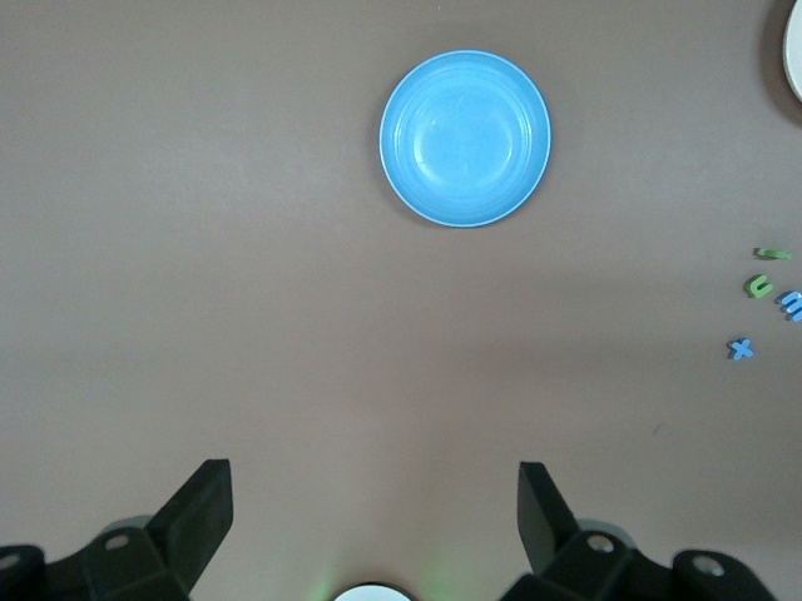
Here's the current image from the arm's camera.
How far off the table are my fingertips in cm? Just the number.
46.9
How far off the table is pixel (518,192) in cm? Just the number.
1.5
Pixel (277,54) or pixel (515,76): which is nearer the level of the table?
pixel (277,54)
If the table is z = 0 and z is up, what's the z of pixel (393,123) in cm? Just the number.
1.5
